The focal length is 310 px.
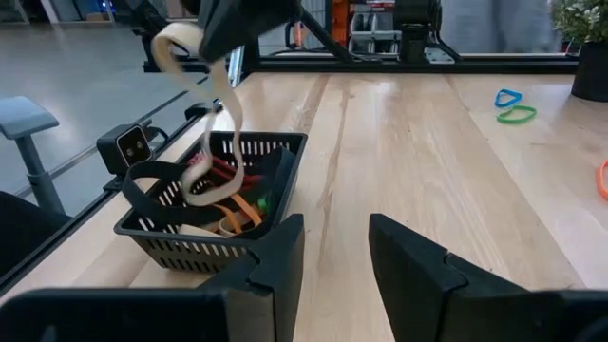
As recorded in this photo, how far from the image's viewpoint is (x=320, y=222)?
28.1 cm

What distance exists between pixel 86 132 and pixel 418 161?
2.337 meters

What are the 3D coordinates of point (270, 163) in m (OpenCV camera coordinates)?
(-0.031, -0.007, 0.272)

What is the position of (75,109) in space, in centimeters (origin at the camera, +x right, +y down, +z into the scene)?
(-180.2, -48.4, 239.0)

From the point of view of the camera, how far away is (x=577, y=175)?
0.326m

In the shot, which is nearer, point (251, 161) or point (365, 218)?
point (365, 218)

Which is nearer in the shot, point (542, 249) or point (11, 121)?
point (542, 249)

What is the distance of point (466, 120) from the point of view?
0.450 metres

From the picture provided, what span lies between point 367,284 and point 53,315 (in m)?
0.214

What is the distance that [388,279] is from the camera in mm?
87

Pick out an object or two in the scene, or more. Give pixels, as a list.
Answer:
- wide tan rubber band (195, 66)

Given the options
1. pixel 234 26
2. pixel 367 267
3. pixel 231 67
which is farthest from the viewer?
pixel 231 67

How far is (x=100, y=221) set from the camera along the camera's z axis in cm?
29.2

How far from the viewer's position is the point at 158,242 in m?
0.210

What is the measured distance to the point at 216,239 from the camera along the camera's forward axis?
0.197 metres

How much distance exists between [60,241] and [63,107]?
9.259 ft

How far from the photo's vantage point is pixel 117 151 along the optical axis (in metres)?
0.329

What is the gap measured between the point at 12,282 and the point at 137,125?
7.25 inches
